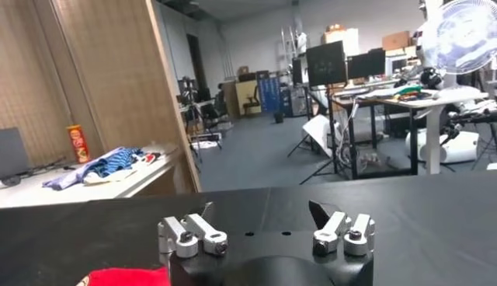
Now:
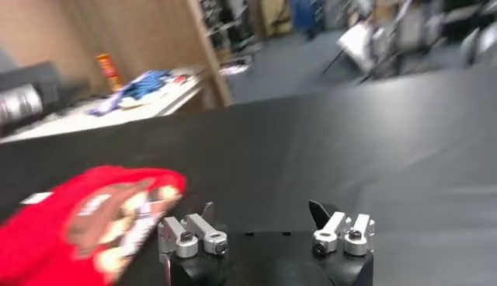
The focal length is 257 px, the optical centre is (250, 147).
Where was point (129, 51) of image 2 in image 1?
[103, 125]
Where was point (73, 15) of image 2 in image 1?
[52, 88]
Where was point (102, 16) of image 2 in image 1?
[81, 92]
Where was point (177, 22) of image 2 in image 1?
[155, 102]
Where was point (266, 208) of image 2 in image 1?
out of view
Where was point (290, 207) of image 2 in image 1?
out of view
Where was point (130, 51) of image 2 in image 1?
[104, 125]
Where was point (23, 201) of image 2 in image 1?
out of view
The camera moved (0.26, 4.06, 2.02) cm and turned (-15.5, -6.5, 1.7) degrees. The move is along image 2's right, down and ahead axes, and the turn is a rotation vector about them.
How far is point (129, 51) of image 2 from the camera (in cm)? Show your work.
Same point in image 1: (103, 125)
Lens distortion: small
With the camera's turn undone = (103, 125) rotated by (15.5, 6.5, -1.7) degrees = (131, 59)
Shift in y = 59 - 51 = 8 px, too small to triangulate
Depth by eye ≈ 146.1 cm
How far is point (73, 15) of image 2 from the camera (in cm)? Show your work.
Same point in image 1: (52, 88)
Lens distortion: small
With the camera's turn undone = (52, 88) rotated by (15.5, 6.5, -1.7) degrees = (76, 22)
Shift in y = 22 - 15 = 7 px, too small to triangulate
Depth by eye ≈ 140.2 cm
